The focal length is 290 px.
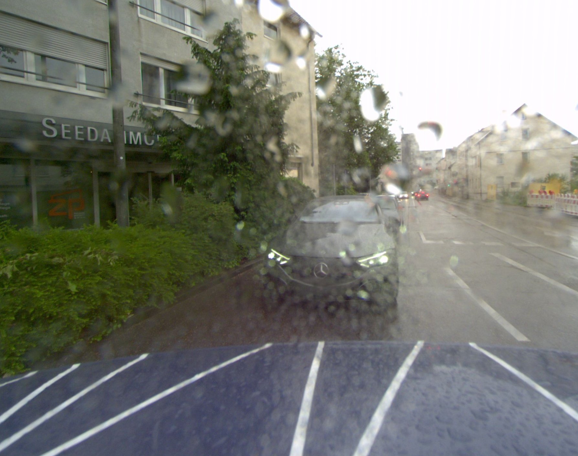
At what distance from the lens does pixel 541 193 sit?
1990cm

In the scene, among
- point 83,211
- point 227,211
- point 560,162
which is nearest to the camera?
point 227,211

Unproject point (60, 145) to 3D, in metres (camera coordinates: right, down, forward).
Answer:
(-5.60, -2.11, 7.85)

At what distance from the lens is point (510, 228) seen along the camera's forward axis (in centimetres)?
3363

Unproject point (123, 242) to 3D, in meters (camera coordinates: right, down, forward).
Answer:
(-2.42, 0.18, 4.77)

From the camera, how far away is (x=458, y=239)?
9770mm

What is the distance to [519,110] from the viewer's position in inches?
1226

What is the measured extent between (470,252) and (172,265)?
7296 millimetres

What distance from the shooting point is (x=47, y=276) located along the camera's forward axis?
3.37 meters

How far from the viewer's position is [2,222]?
9536mm

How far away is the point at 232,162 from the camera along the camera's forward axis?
717 centimetres

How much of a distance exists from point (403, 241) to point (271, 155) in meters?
5.37

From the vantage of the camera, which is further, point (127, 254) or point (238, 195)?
point (238, 195)

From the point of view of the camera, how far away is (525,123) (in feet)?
103

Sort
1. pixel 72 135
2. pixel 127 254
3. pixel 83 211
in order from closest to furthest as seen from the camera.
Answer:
pixel 127 254 < pixel 72 135 < pixel 83 211

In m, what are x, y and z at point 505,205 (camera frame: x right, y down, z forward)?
(19.59, -1.93, 24.28)

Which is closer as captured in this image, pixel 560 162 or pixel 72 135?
pixel 72 135

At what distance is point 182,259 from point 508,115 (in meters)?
46.3

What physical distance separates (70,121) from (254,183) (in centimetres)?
502

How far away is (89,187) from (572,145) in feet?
147

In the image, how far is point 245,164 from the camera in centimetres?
697

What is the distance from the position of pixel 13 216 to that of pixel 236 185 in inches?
299

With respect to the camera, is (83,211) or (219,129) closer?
(219,129)
